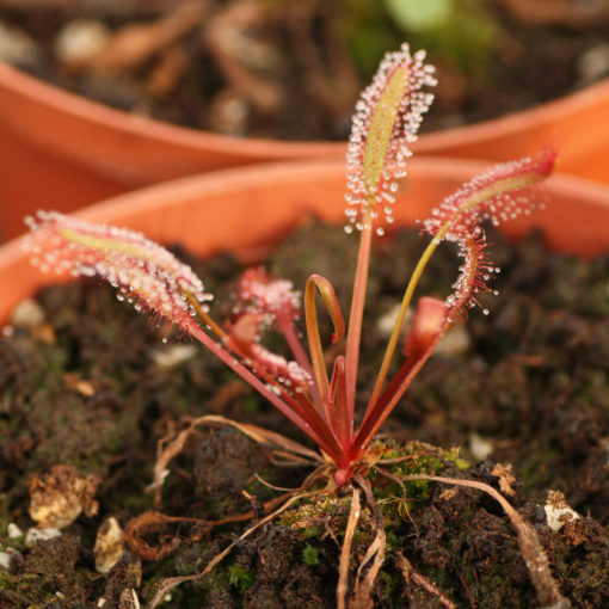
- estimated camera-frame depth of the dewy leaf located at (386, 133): 0.19 m
